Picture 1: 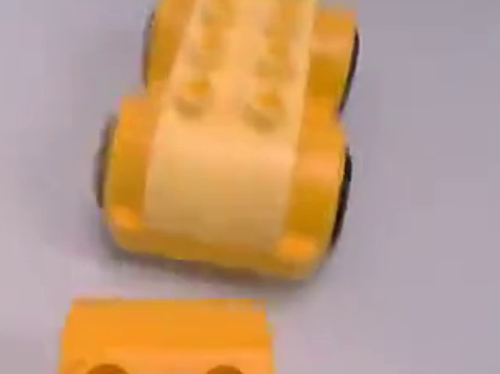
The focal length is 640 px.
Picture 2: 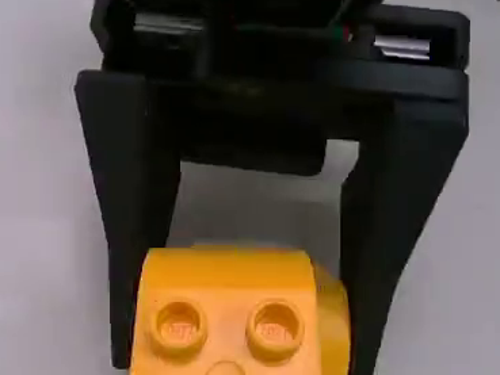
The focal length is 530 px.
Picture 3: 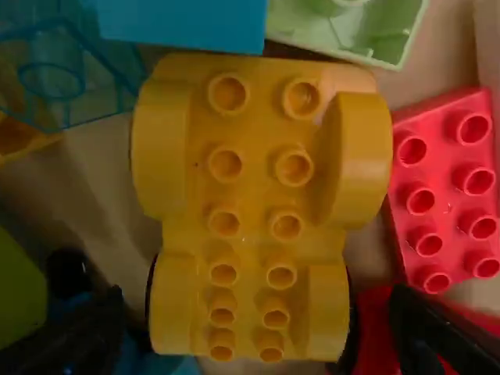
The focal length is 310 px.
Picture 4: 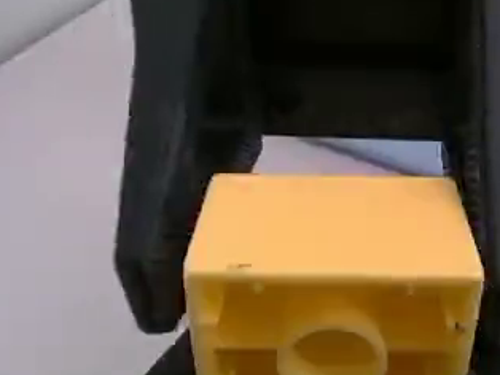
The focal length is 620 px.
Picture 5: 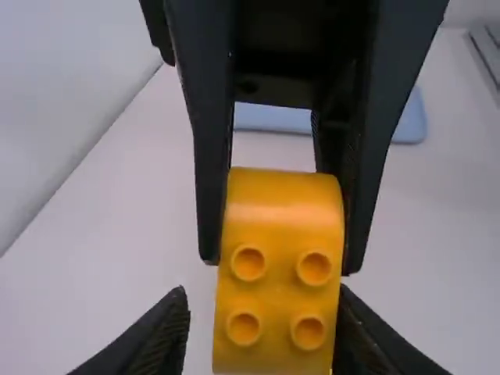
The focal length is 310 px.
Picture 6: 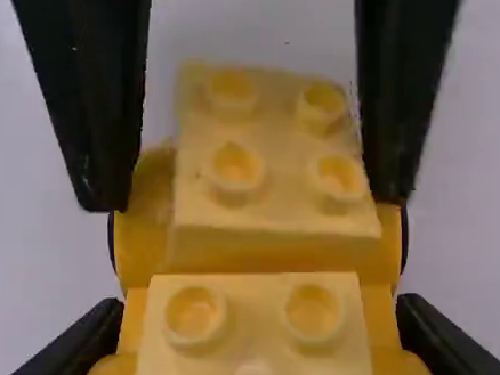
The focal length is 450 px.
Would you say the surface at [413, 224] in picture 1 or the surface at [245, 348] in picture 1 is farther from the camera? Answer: The surface at [413, 224] in picture 1
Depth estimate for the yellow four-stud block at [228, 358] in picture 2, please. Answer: 0.087 meters
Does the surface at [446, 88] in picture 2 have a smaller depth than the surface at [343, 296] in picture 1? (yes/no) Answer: Yes
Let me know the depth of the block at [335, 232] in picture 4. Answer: 0.073 meters
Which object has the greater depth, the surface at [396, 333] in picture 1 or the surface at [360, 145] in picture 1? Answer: The surface at [360, 145] in picture 1
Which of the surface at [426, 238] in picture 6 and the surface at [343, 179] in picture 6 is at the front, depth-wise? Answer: The surface at [343, 179] in picture 6
